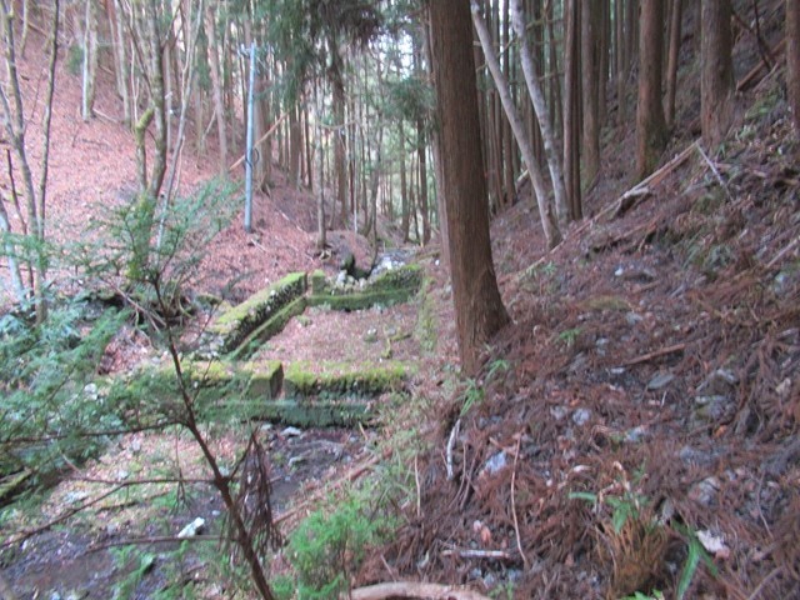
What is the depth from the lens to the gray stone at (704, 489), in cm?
233.6
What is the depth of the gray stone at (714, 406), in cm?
283.8
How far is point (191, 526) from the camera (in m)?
4.426
